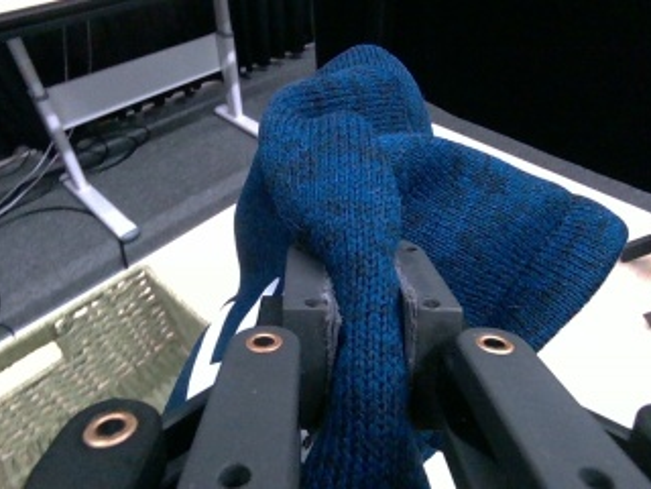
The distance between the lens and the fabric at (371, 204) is nine centimetres.
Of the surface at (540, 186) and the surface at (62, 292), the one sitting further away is the surface at (62, 292).
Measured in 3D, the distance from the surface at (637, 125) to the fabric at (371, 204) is one hundred twenty-four centimetres.
